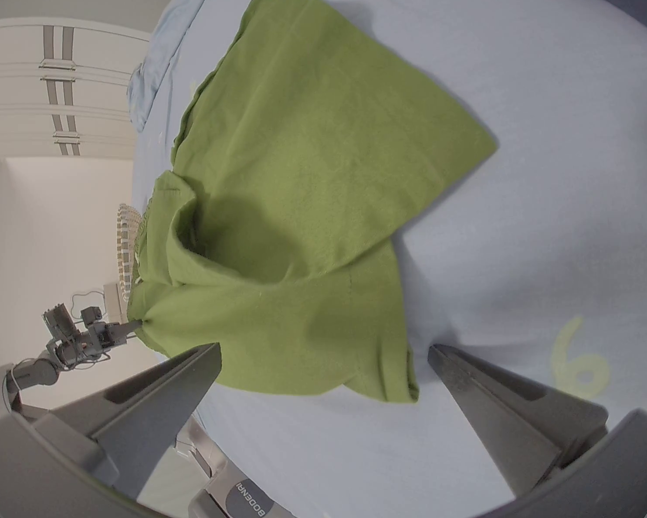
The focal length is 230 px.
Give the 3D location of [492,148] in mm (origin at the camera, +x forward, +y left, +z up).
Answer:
(59, -56, 35)

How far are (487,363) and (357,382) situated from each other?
0.055 meters

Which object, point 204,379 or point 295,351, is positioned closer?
point 204,379

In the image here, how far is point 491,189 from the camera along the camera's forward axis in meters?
0.063

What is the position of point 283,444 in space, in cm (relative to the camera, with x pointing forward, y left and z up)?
(16.2, 3.3, -15.8)

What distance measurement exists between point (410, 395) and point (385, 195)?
8.2cm

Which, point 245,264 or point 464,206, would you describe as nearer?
point 464,206

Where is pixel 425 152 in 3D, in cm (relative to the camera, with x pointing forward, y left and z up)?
(7.4, -3.8, 3.9)

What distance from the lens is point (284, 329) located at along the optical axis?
0.395 feet

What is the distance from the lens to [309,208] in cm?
10.9

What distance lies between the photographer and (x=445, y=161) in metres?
0.069

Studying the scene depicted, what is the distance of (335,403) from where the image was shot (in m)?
0.117

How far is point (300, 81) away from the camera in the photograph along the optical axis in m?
0.100

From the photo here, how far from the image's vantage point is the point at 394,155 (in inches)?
3.20

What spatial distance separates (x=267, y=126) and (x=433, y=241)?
0.108 metres

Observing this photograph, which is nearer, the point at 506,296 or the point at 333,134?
the point at 506,296

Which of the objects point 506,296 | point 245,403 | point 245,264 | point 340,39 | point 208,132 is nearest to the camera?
point 506,296

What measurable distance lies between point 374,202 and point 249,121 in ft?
0.306

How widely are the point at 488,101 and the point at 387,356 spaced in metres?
0.105

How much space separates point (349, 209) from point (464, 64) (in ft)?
0.250

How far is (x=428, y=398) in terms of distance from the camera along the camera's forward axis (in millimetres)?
83

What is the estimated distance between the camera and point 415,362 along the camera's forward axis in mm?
86

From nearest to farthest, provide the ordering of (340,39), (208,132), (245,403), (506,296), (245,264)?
(506,296), (340,39), (245,264), (208,132), (245,403)
